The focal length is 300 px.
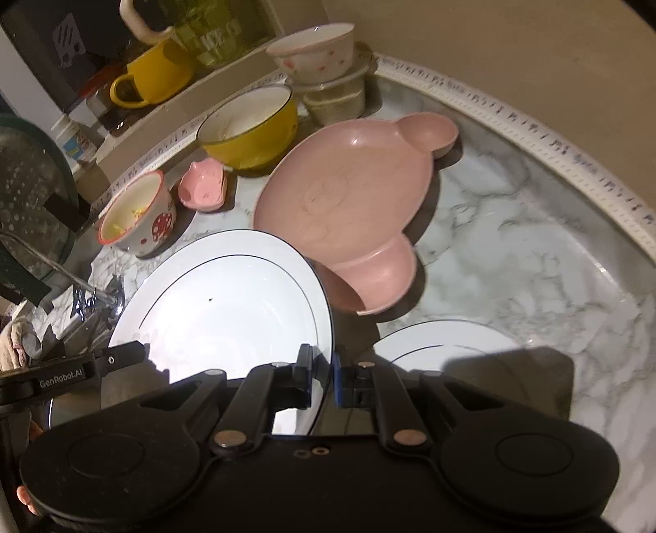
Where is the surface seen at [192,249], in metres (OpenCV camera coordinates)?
(-0.096, -0.021, 0.213)

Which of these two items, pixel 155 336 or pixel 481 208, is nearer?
pixel 155 336

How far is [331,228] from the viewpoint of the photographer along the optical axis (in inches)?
11.30

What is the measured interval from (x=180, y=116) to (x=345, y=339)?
381mm

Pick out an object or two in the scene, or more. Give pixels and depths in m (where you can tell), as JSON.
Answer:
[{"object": "yellow mug", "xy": [156, 74], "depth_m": 0.302}, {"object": "pink bear-shaped plate", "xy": [353, 197], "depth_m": 0.300}, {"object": "clear container", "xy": [340, 94]}]

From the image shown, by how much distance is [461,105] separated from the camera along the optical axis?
0.819ft

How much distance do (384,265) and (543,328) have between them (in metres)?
0.136

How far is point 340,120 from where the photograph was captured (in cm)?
37.3

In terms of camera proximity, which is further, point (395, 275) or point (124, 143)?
point (124, 143)

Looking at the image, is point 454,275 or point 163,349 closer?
point 163,349

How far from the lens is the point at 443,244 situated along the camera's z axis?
24.5 cm

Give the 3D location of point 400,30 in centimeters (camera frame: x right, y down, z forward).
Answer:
(9.0, -28.3, 25.4)

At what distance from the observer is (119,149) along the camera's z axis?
0.346m

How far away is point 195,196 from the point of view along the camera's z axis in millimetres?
375

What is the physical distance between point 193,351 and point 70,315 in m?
0.375

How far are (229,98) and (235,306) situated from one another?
1.125 feet

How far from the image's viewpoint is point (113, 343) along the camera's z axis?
200 mm

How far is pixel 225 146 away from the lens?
305 mm
